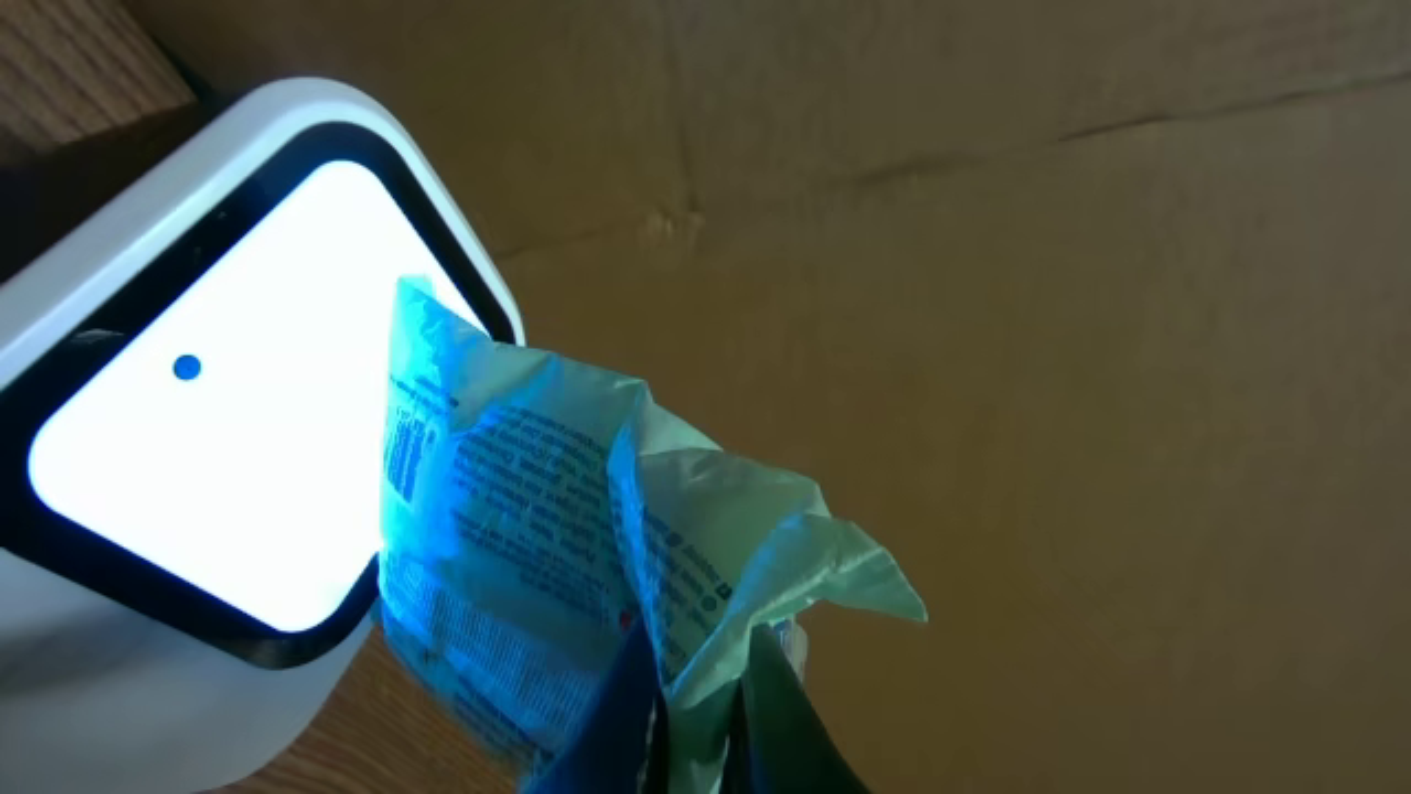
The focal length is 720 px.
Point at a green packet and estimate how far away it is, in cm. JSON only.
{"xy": [580, 521], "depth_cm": 10.5}
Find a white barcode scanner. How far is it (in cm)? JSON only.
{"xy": [199, 296], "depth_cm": 10.8}
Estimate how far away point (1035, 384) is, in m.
0.27
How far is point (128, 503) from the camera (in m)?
0.10
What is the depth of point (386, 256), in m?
0.14
